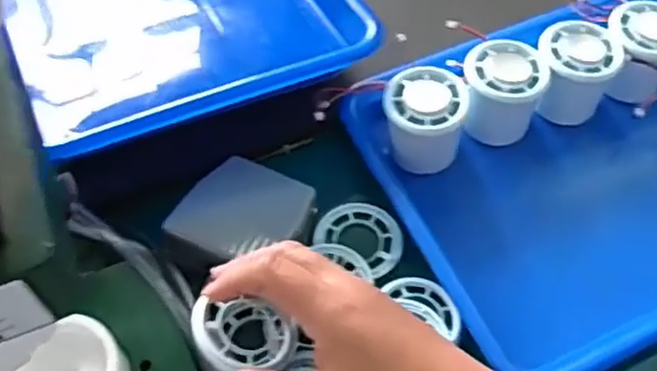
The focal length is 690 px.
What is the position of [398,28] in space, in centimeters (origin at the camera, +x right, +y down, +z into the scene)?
(8.0, -17.9, 78.6)

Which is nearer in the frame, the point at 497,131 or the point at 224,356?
the point at 224,356

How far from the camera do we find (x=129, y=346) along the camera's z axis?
1.263 feet

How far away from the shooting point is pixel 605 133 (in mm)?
525

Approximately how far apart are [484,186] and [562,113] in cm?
8.4

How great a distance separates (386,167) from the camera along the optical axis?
0.473 meters

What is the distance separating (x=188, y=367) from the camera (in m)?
0.376

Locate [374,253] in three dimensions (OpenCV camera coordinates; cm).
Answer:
(3.1, 4.5, 46.1)

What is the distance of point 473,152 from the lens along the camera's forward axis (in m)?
0.504

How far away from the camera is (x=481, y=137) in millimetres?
504

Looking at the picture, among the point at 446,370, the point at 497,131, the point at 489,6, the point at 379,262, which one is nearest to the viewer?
the point at 446,370

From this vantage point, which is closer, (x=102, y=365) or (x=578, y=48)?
(x=102, y=365)

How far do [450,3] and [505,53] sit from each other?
0.276 m

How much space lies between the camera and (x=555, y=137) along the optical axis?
52.2 cm

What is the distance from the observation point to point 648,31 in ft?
1.627

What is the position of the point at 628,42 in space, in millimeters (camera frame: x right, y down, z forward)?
(215, -102, 489)

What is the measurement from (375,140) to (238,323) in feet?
0.526

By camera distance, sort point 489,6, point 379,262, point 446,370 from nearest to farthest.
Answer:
point 446,370
point 379,262
point 489,6

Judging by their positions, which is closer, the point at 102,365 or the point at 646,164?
the point at 102,365

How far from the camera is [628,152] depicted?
52.6 centimetres

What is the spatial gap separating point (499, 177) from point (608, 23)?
0.138 metres

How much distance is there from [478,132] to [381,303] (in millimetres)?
196

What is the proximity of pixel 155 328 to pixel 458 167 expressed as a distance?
24.0 centimetres
